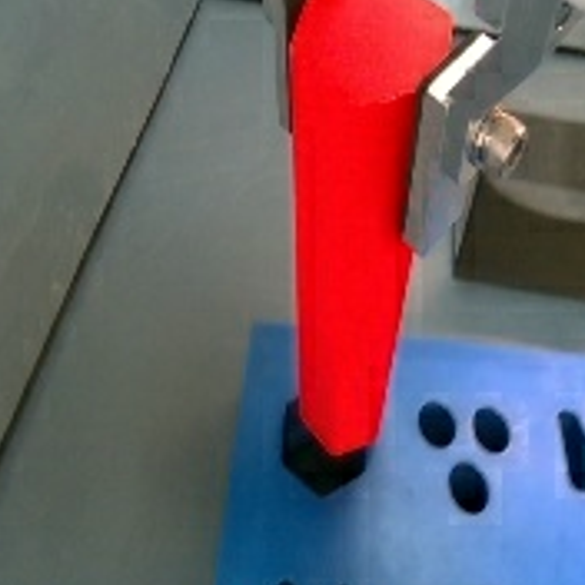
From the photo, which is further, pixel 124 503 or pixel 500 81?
pixel 124 503

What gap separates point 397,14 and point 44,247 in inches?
11.27

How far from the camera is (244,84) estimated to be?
0.457 m

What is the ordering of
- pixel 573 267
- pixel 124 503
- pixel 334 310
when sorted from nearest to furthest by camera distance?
pixel 334 310, pixel 124 503, pixel 573 267

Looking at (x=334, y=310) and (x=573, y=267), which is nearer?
(x=334, y=310)

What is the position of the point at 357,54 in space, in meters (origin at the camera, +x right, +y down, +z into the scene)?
(0.015, -0.042, 0.119)

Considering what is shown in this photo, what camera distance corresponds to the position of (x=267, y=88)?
1.490ft

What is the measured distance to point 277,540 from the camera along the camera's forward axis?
229 mm

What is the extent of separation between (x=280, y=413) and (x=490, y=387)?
0.106 m

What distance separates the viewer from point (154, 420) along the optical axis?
31.0 centimetres

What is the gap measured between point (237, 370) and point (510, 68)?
0.809 feet

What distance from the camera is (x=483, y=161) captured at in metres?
0.112

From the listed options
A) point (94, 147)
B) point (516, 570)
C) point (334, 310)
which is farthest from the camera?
point (94, 147)

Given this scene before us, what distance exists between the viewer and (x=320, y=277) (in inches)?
6.15

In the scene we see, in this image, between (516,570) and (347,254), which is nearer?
(347,254)

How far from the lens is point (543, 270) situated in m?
0.334

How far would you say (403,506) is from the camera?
0.233 metres

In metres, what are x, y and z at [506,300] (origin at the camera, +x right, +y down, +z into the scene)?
(0.146, 0.004, 0.346)

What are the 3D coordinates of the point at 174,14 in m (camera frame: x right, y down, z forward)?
(-0.110, -0.195, 0.486)

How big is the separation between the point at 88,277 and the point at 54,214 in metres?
0.037

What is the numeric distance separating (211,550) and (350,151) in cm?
20.5

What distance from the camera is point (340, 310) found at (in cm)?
16.3

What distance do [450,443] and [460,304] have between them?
0.108 metres
